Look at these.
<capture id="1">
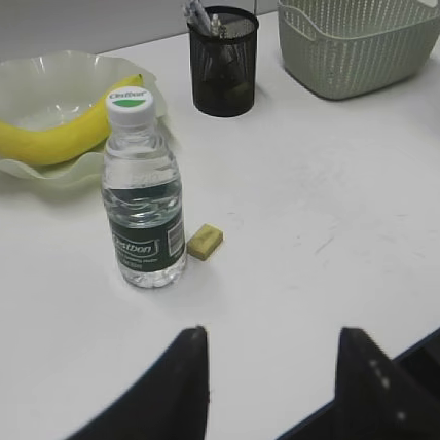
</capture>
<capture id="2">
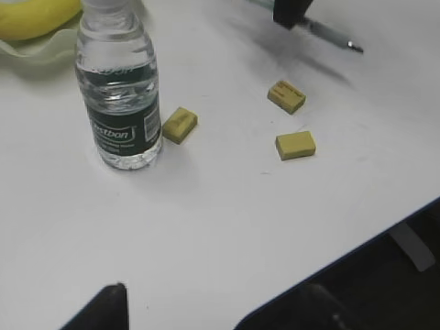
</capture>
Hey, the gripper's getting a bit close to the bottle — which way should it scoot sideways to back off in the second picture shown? right
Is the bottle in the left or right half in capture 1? left
